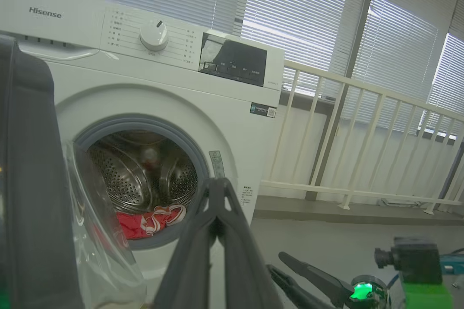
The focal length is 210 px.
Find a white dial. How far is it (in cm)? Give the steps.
Position in the image: (153, 36)
Edge pixels: (149, 22), (160, 50)
Size in pixels = √((160 − 149)² + (50 − 22)²) = 30 px
Actual size ≈ 5.6 cm
Distance = focal length × actual size ÷ size in pixels = 210 × 5.6 ÷ 30 = 39.2 cm
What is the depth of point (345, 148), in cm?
176.9
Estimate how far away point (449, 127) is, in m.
2.015
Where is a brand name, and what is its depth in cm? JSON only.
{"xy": [45, 13], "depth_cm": 35.3}
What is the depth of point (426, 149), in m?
2.011
